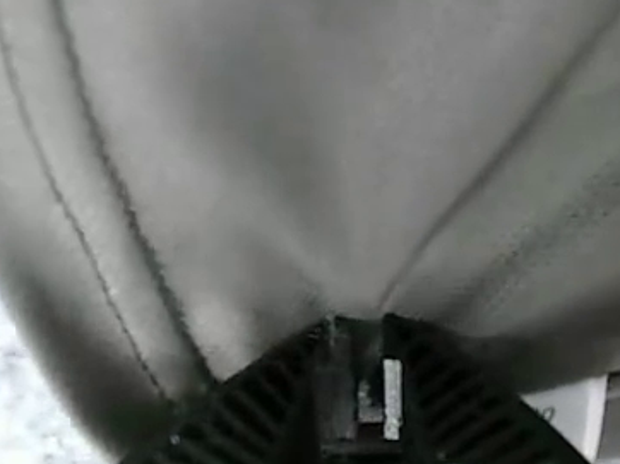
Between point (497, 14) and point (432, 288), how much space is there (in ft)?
0.136

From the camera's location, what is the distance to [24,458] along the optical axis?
5.32 inches

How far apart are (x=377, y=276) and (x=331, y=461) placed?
0.032 meters

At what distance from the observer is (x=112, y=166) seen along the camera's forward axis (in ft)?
0.373

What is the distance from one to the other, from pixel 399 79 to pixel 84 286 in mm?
57

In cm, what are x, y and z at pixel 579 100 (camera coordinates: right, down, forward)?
(3.8, -1.9, 10.6)

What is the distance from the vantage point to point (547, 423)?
9.8cm

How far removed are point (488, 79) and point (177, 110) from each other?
43mm

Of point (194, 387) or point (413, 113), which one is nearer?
point (413, 113)

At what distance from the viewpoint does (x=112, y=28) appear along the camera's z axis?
0.104 metres

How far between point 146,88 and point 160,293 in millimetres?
33

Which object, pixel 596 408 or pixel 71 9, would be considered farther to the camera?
pixel 596 408

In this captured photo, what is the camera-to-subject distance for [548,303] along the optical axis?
116 millimetres

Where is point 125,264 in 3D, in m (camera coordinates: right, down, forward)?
(-0.028, 0.005, 0.121)

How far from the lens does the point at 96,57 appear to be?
0.349ft

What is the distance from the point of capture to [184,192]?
0.116m

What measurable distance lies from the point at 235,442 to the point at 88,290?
0.037 m

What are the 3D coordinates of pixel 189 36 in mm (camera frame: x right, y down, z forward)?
(-16, -26, 105)

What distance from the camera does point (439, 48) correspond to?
104mm

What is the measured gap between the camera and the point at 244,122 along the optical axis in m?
0.111

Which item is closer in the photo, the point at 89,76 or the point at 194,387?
the point at 89,76
